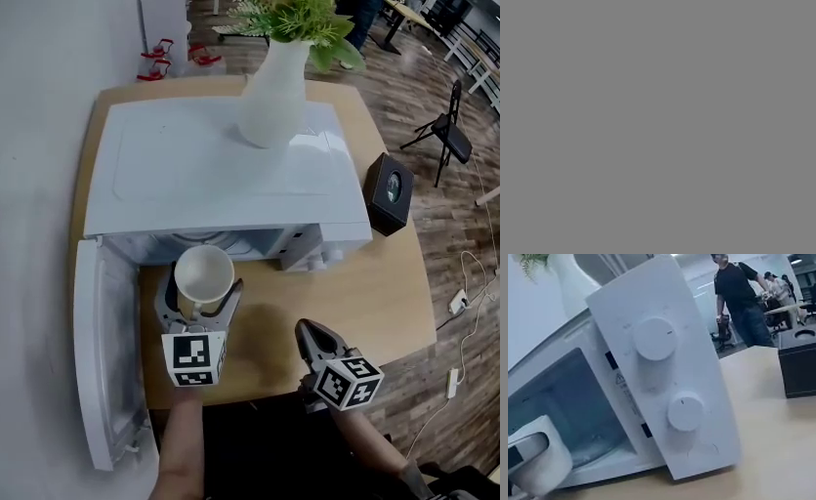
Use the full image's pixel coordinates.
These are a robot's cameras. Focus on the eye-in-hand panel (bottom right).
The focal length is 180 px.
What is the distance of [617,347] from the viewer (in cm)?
17.7

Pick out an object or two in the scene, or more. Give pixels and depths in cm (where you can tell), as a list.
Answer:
- person [736,295]
- cup [556,464]: 18.2 cm

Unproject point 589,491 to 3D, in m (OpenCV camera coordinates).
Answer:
(-0.132, 0.209, 0.263)

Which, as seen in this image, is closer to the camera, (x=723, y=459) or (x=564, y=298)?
(x=723, y=459)

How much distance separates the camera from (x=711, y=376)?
17.9 centimetres

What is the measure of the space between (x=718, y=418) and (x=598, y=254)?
11.655 ft

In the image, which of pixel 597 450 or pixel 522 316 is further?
pixel 522 316

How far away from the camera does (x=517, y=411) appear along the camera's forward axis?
1.093 feet

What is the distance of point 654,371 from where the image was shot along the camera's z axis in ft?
0.590

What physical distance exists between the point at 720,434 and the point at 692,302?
0.461ft

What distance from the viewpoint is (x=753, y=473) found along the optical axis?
19.1 centimetres

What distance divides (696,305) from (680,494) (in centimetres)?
22.1

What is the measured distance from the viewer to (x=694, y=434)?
19.3 centimetres

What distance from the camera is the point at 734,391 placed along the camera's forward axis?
45.2 centimetres

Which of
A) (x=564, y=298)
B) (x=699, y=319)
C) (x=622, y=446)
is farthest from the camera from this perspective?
(x=564, y=298)

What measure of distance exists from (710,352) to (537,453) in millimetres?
213

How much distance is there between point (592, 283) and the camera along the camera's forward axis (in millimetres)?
336

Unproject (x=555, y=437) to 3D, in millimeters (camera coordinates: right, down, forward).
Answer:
(-142, 77, 198)
